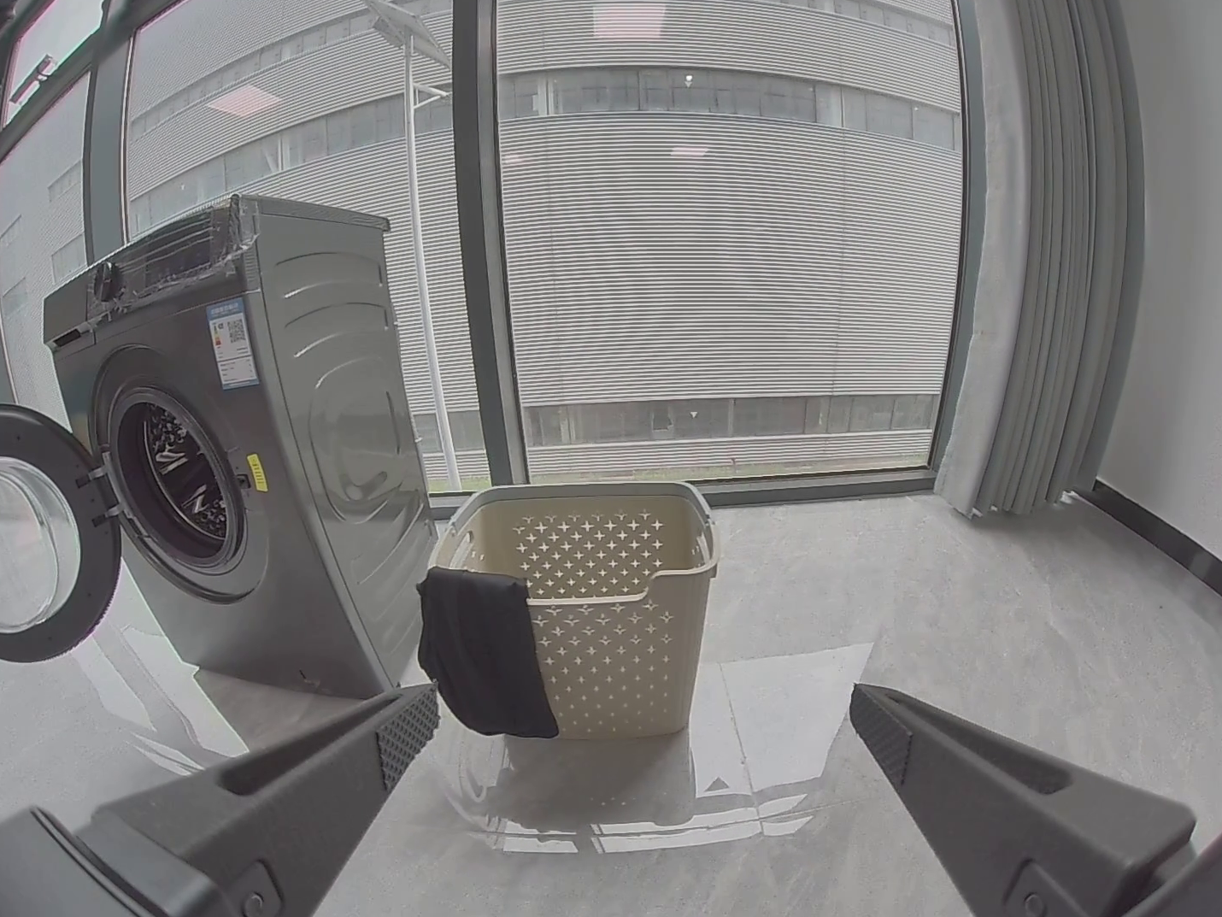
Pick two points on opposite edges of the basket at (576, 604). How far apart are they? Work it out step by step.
Physical size: about 41.3 cm
Edges: (573, 485), (580, 738)
Size in the image = sqrt((580 - 573)^2 + (738 - 485)^2) = 253 px
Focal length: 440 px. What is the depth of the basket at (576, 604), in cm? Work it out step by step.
Distance from the camera = focal length * physical size / size in the image = 440 * 41.3 / 253 = 71.8 cm
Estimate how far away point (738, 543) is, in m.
1.175
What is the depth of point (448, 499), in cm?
133.1
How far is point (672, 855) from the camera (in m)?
0.472
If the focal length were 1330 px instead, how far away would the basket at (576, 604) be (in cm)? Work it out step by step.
Distance from the camera = focal length * physical size / size in the image = 1330 * 41.3 / 253 = 217.1 cm
